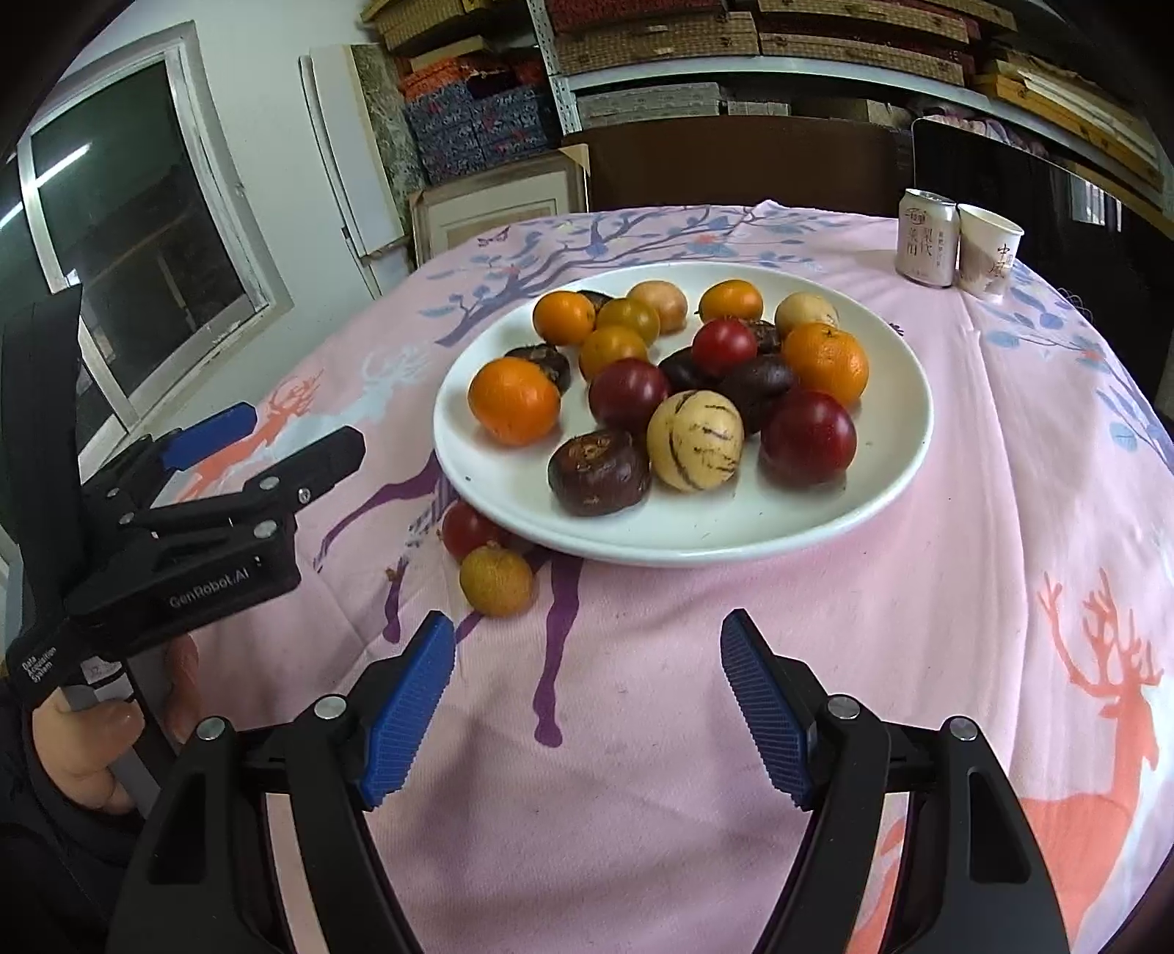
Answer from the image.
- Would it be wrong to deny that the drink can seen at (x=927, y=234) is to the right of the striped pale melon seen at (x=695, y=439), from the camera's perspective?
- Yes.
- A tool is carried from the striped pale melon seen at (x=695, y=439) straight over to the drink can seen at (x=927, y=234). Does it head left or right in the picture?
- Right.
